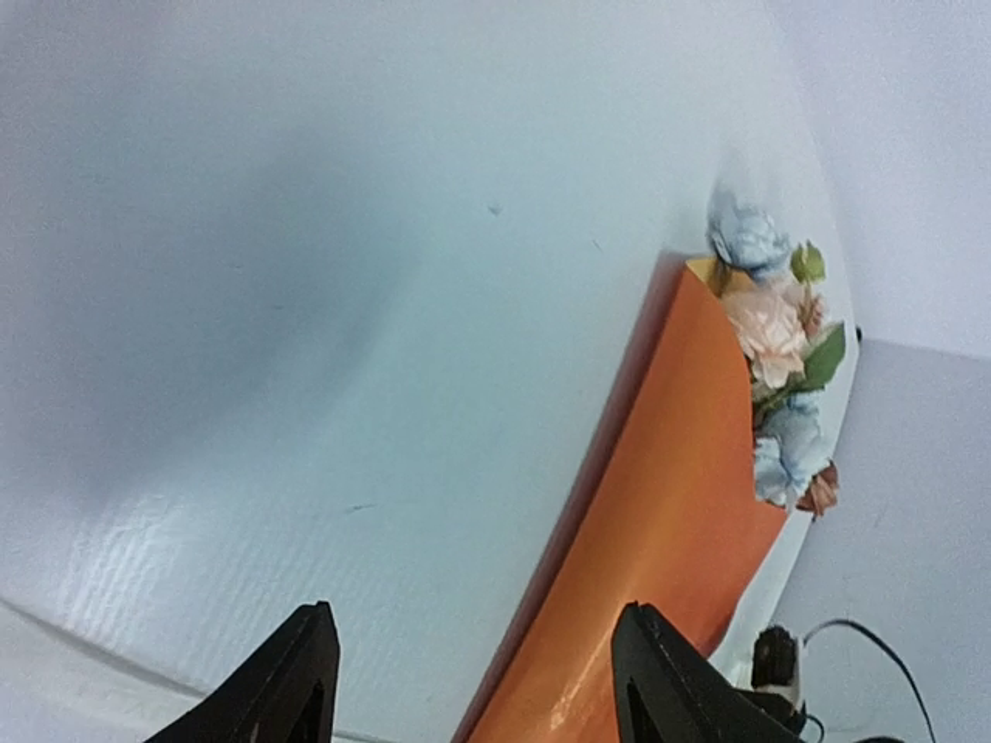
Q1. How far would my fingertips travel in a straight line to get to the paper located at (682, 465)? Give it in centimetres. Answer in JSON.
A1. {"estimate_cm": 17.0}

